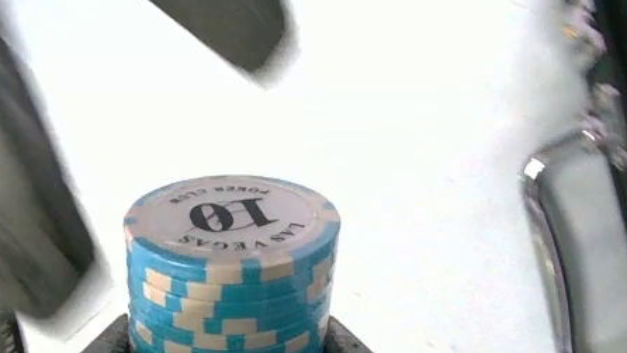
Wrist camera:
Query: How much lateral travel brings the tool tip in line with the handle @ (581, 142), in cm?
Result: Best guess: 15.8 cm to the right.
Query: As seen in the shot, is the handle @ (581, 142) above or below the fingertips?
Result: In the shot, the handle @ (581, 142) is above the fingertips.
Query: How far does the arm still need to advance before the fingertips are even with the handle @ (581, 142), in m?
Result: 0.128 m forward.
